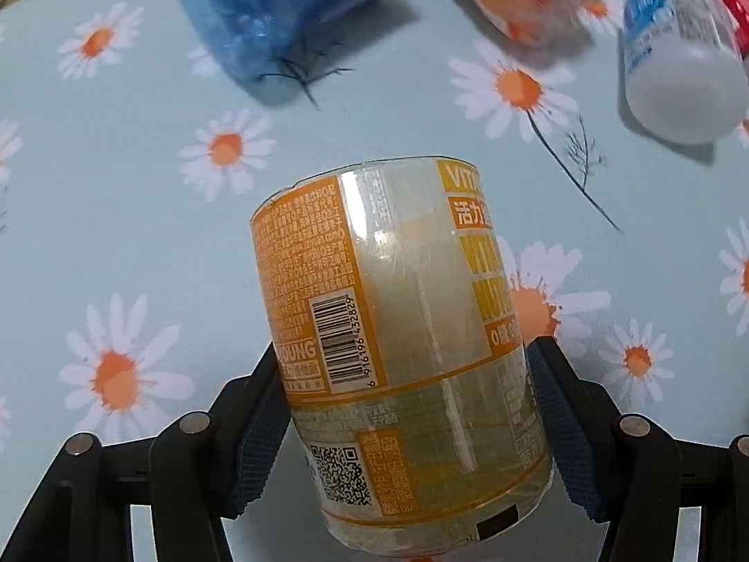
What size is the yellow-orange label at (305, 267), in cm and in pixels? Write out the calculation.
Physical size ~ 3.8 cm
Endpoints: (288, 193), (337, 395)
Size in the image = sqrt((337 - 288)**2 + (395 - 193)**2) = 208 px
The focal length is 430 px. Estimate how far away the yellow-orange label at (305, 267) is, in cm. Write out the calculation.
Distance = focal length * physical size / size in the image = 430 * 3.8 / 208 = 7.9 cm
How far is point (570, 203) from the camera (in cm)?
16.6
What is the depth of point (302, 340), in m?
0.076
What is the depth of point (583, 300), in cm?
15.3
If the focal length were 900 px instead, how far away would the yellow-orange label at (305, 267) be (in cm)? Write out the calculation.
Distance = focal length * physical size / size in the image = 900 * 3.8 / 208 = 16.4 cm
